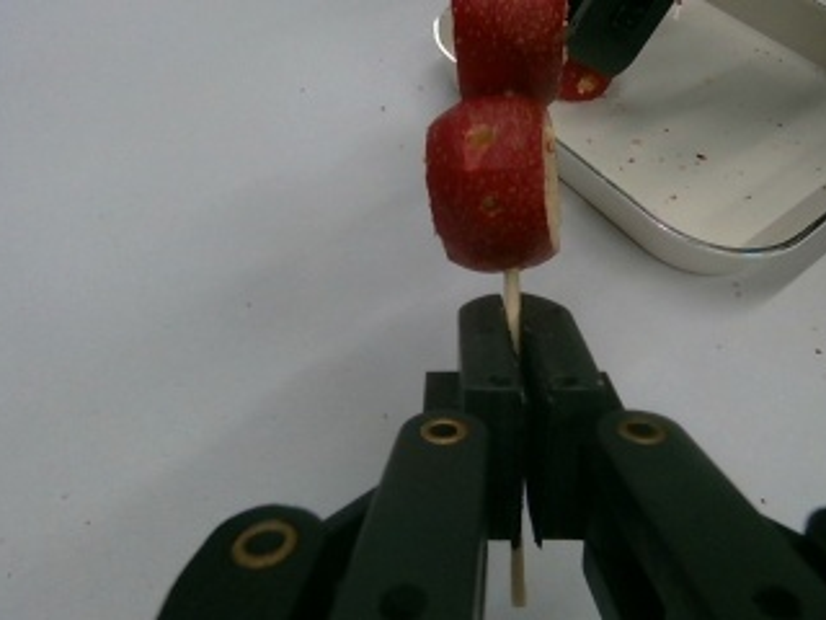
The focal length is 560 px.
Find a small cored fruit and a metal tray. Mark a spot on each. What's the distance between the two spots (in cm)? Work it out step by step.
Small cored fruit: at (491, 171), depth ≈ 8.2 cm
Metal tray: at (757, 135), depth ≈ 20.3 cm
Offset in the image plane ≈ 11.4 cm
Depth offset = 20.3 − 8.2 = 12.1 cm
Straight-line distance = √(offset in the image plane² + depth offset²) = √(11.4² + 12.1²) = 16.6 cm
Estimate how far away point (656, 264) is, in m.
0.17
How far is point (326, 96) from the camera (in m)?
0.21
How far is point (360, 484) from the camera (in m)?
0.13
